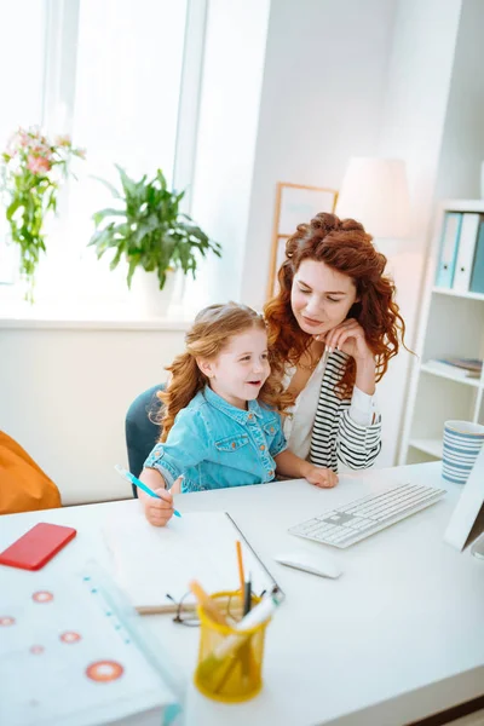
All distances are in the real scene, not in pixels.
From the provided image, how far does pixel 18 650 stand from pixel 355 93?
9.22 ft

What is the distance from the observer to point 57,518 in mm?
1191

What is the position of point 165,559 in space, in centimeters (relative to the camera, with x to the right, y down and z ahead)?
(-12, 30, 106)

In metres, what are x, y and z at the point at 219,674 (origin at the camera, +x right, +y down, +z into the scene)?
(-0.02, 0.35, 0.78)

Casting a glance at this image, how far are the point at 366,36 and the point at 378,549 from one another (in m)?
2.50

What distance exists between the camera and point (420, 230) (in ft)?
9.62

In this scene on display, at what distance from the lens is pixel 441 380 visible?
301 cm

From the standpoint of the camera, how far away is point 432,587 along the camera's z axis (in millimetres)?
1098

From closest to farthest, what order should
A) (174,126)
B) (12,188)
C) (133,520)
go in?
(133,520) < (12,188) < (174,126)

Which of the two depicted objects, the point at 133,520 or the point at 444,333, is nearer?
the point at 133,520

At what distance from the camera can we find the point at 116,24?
296 centimetres

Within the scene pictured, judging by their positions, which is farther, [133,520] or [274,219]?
[274,219]

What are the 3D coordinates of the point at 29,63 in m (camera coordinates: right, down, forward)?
(-0.84, -1.19, 2.80)

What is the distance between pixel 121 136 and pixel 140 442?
1.87m

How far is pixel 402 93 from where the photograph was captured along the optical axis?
3029 mm

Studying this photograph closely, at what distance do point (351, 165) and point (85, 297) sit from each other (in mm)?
1258

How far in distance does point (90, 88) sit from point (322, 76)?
0.97 metres

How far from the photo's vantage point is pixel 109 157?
120 inches

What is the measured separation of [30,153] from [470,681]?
232 centimetres

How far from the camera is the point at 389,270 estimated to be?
306cm

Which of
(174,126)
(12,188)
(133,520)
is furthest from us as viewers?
(174,126)

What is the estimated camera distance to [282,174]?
9.64ft
